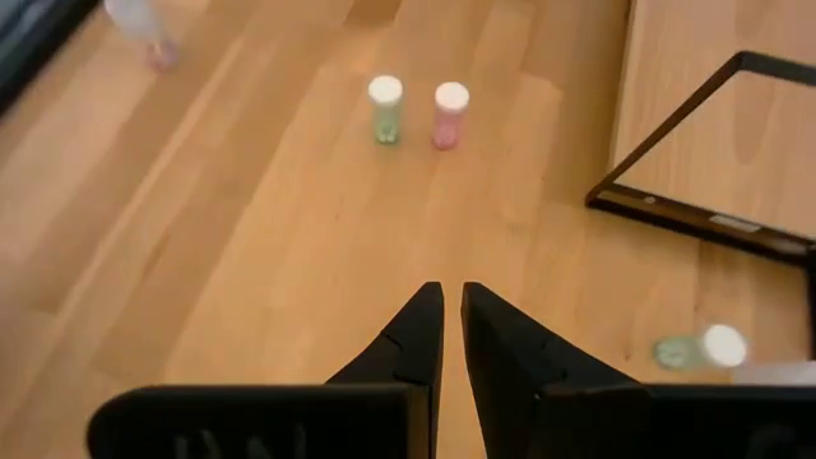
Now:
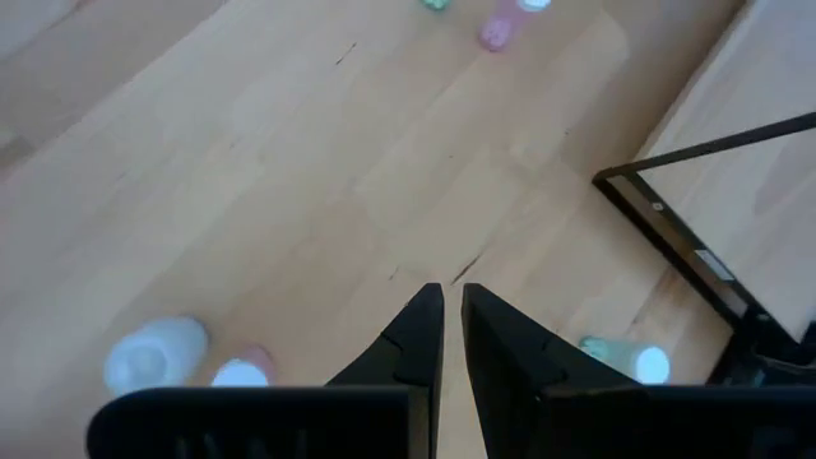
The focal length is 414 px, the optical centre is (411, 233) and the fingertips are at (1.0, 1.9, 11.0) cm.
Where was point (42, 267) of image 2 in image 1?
out of view
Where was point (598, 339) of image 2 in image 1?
[671, 340]
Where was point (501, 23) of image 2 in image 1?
[445, 127]
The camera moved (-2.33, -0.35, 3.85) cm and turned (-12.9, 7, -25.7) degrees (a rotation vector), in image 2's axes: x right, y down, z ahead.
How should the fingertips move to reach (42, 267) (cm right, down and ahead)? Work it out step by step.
Same point in image 1: out of view, so can't triangulate
Estimated depth ≈ 23.0 cm
Right of the camera ≈ -20.8 cm
Down from the camera ≈ 1.9 cm
From the fingertips = (right, down, depth) - fingertips = (-20.8, 1.9, 23.0) - (1.0, 1.9, 11.0) = (-21.8, 0.0, 12.0) cm
Would closing now pinch that exact spot? no
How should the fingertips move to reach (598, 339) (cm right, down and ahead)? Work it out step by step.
Same point in image 1: (671, 340)
Lens distortion: small
Corrected for the turn = (671, 340) rotated by (12.9, -7, 25.7) degrees = (551, 324)
Shift in x = 551 - 598 = -47 px
Pixels from centre = 551 - 411 = 140 px
Depth = (focal length × move right - pixels from centre × move ahead) / shift = (414 × (-2.33) - 140 × 3.85) / (-47) = (-964.62 - 539) / (-47) = -1503.62 / (-47) = 32.0 cm
Right of the camera ≈ 14.5 cm
Down from the camera ≈ 8.3 cm
From the fingertips = (right, down, depth) - fingertips = (14.5, 8.3, 32.0) - (1.0, 1.9, 11.0) = (13.5, 6.4, 21.0) cm
Would closing now pinch that exact spot? no
